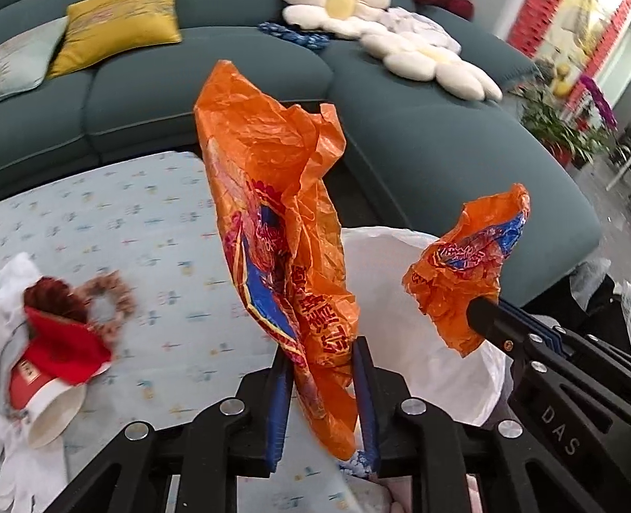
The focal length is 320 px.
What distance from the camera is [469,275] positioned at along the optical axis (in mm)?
168

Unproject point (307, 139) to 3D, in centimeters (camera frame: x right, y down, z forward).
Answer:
(-0.3, -4.2, 11.1)

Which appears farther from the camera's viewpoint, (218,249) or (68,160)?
(68,160)

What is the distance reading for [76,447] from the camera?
188mm

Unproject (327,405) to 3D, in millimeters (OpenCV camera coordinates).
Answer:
(4, 57, 113)

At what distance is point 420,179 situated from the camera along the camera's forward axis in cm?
62.0

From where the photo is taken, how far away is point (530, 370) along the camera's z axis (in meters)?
0.087

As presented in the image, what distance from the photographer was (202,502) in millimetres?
44

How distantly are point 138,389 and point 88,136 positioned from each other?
70.3 cm

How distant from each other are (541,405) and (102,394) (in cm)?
31.7

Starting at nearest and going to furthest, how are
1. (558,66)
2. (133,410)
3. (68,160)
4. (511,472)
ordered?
(511,472) < (133,410) < (68,160) < (558,66)

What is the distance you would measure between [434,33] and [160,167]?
1.347 m

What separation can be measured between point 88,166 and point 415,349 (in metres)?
0.913

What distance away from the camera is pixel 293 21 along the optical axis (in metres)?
0.979

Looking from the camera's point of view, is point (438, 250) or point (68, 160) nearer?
point (438, 250)

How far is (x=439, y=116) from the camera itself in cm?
71.5

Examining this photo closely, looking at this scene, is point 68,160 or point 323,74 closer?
point 68,160

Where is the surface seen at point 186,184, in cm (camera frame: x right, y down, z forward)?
(-16.9, -9.5, 39.0)

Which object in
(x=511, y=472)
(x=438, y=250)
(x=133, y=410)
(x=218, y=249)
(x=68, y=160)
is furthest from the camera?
(x=68, y=160)

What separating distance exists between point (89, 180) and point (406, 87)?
795mm

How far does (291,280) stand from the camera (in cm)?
11.0

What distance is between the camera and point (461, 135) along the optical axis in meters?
0.684

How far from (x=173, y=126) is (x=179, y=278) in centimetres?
58.9
